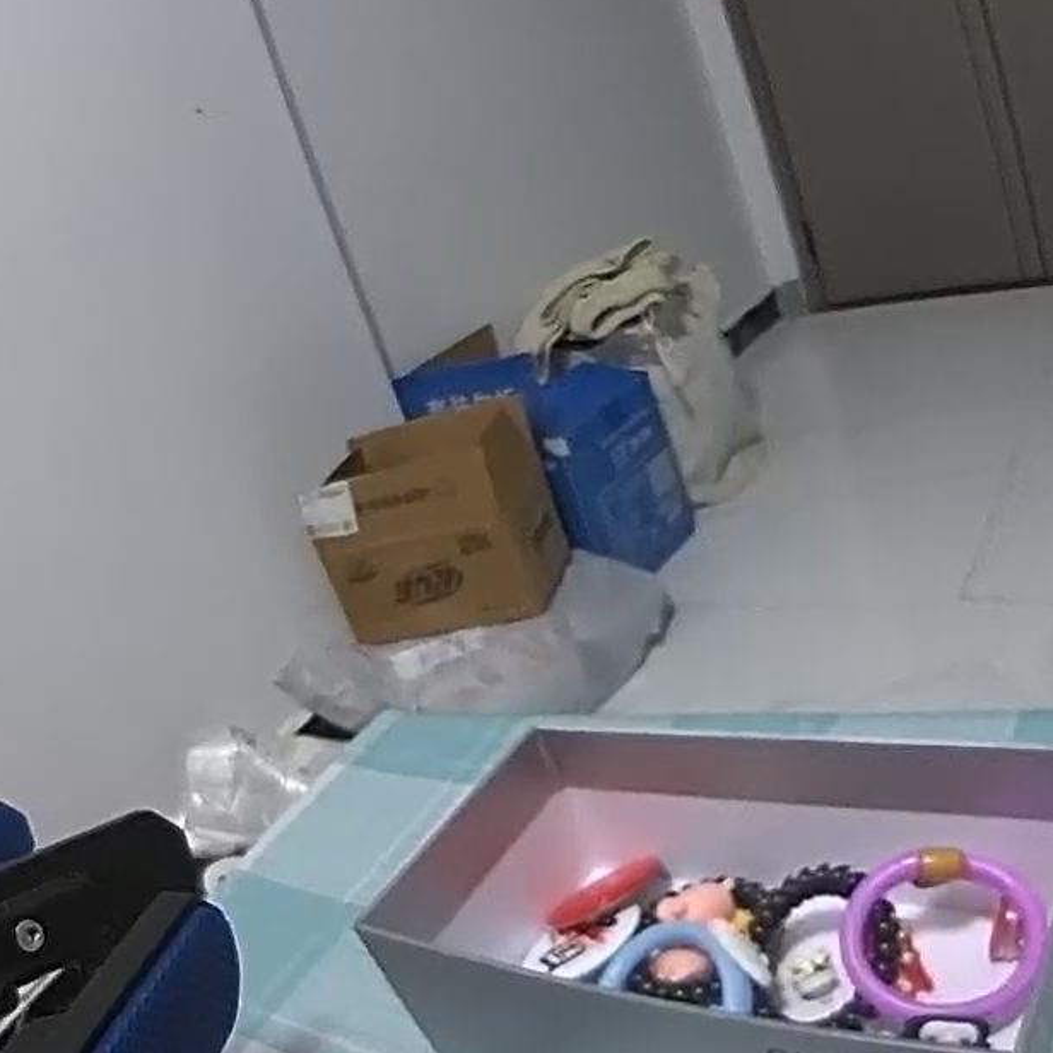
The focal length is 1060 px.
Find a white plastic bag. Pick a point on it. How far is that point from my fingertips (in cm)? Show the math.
Where the fingertips would meet: pixel (681, 890), depth ≈ 12.9 cm
White plastic bag: pixel (564, 658), depth ≈ 122.7 cm
Ahead = object depth − fingertip depth = 122.7 − 12.9 = 109.8 cm
Right of the fingertips ≈ -12.7 cm
Down from the fingertips ≈ 3.2 cm
Distance = √(ahead² + right² + down²) = √(109.8² + (-12.7)² + 3.2²) = 110.6 cm
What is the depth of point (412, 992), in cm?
27.6
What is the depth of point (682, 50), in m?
2.296
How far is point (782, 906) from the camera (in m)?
0.290
